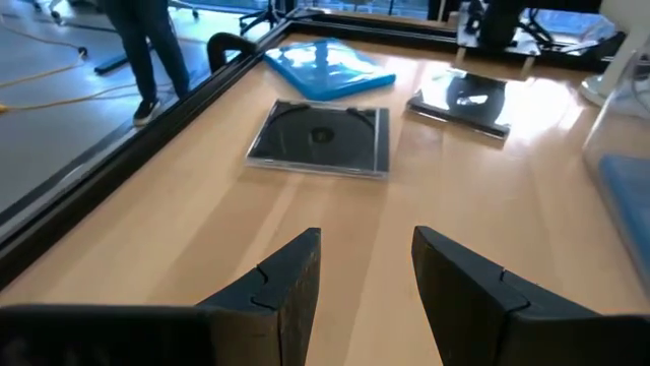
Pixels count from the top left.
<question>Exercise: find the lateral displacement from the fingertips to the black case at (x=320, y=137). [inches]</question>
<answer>Left by 0.8 inches</answer>
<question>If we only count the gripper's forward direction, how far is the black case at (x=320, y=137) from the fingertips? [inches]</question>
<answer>10.6 inches</answer>
